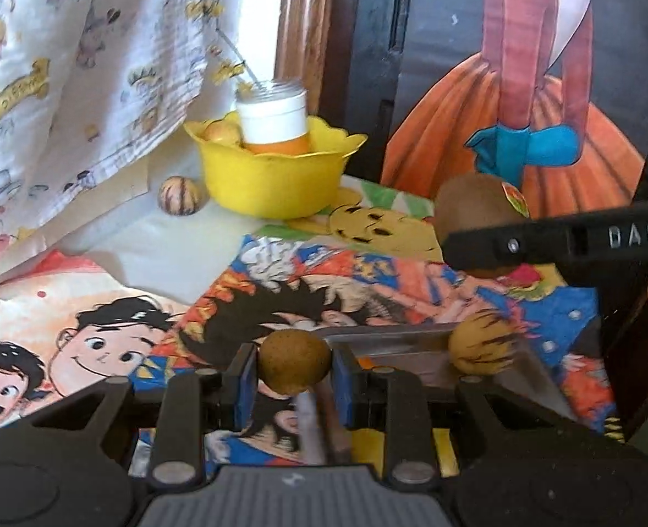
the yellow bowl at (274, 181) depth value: 43.0 cm
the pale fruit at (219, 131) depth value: 45.6 cm
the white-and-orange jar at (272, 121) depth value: 43.0 cm
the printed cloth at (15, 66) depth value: 17.8 cm
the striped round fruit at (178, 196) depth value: 45.3 cm
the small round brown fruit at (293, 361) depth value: 13.9 cm
